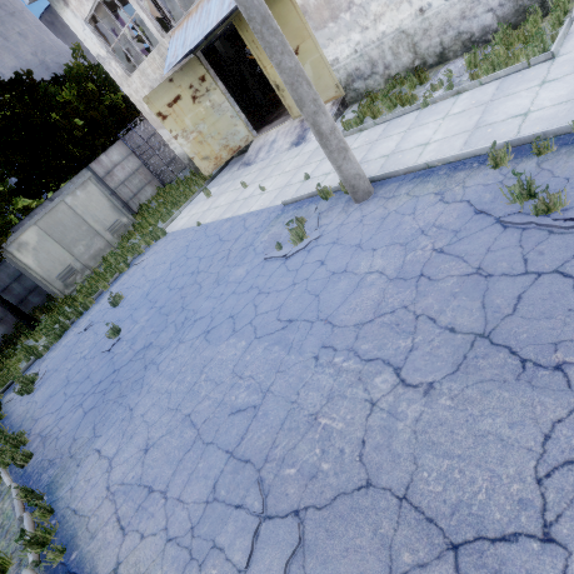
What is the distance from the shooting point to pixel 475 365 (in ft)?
13.3

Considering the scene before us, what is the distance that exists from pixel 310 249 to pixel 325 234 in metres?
0.46

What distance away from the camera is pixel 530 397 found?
347cm

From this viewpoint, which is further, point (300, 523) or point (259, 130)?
point (259, 130)

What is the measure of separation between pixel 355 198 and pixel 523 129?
10.6 feet

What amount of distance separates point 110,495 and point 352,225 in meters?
6.33

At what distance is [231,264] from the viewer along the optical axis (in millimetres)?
10441

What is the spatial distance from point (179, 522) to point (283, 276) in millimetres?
4685

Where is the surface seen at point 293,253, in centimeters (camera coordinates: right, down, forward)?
(16, -70, 859)

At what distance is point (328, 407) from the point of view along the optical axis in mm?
4909

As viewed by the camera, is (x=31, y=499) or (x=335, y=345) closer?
(x=335, y=345)

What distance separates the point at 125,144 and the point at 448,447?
1075 inches

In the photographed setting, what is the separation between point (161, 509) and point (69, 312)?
529 inches

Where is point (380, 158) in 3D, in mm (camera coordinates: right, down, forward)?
(2256, -3037, 9579)

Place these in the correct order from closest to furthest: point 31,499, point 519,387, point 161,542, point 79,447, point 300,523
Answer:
point 519,387, point 300,523, point 161,542, point 31,499, point 79,447

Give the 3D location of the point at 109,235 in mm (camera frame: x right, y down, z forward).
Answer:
(-9188, -2604, 21840)

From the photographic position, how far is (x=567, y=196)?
5000 millimetres

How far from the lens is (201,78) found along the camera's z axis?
17467mm

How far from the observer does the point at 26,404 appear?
12.3 metres

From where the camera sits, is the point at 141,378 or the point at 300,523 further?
the point at 141,378

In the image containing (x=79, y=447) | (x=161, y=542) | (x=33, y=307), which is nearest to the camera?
(x=161, y=542)

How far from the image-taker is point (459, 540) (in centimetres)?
301

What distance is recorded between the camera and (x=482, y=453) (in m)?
3.38
